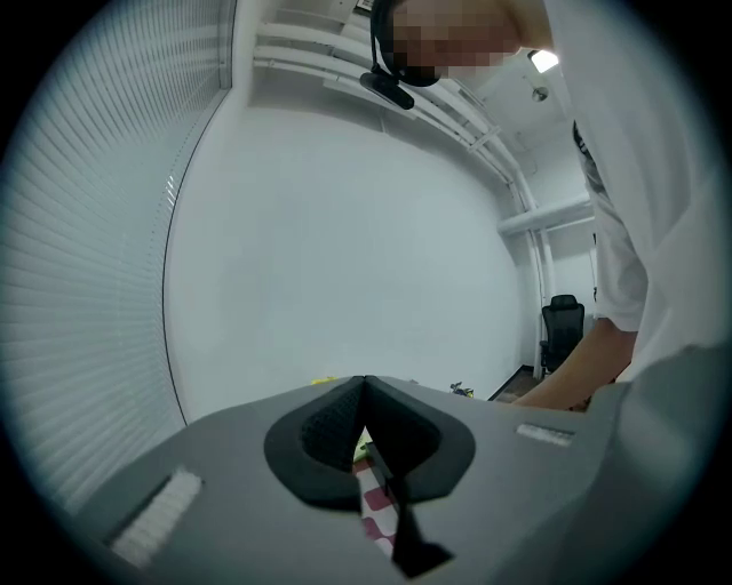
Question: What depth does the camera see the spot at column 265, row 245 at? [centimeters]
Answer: 73.9 cm

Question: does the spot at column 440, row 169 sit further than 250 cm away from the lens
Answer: no

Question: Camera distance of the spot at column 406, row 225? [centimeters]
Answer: 109.9 cm

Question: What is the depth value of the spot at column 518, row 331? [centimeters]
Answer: 175.8 cm

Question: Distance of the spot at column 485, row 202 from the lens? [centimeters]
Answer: 157.0 cm

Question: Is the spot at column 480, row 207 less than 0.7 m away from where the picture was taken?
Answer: no

